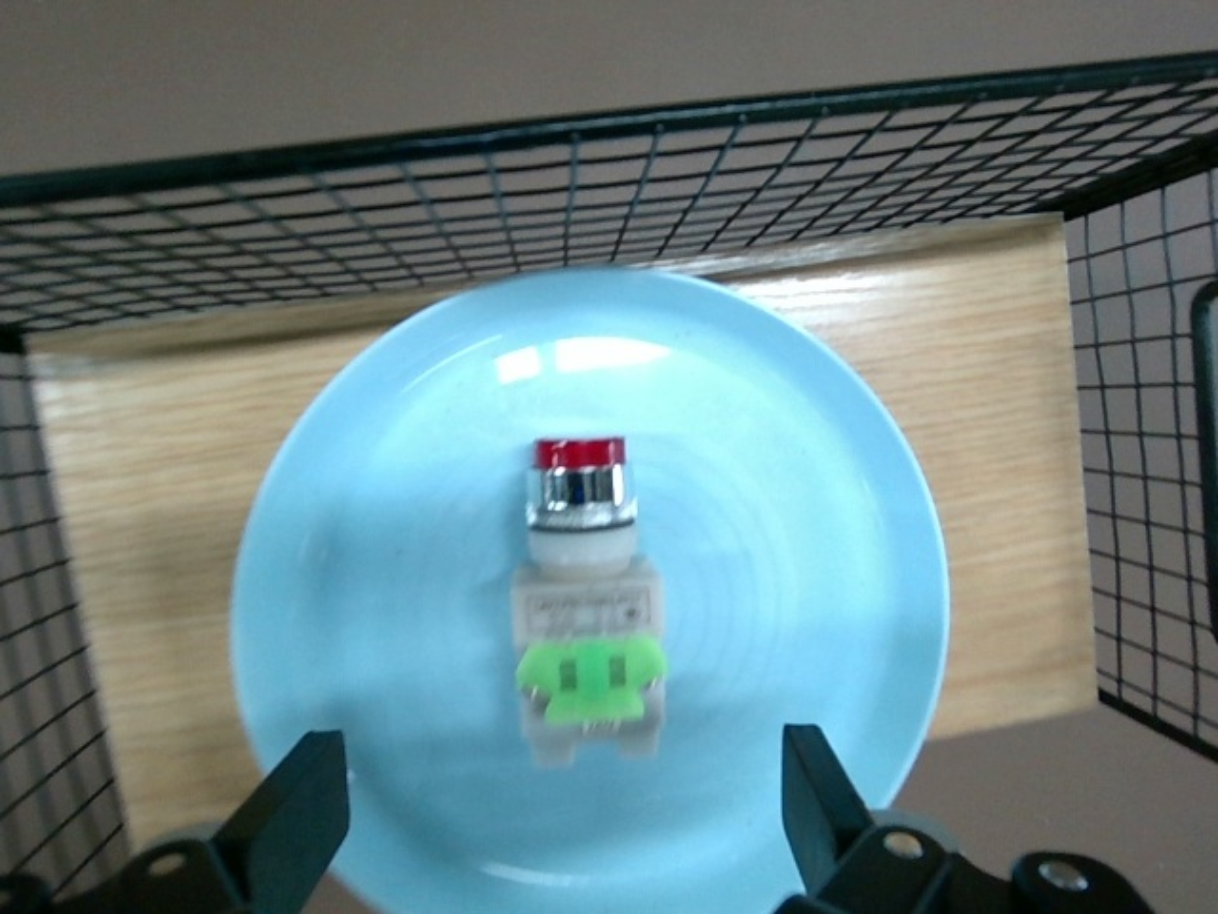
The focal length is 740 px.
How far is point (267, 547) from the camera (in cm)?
18.5
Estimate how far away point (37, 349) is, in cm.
19.0
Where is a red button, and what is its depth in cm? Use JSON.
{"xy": [556, 452], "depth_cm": 19.0}
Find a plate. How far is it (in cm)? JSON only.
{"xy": [788, 524], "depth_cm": 21.0}
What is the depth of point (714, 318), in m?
0.199
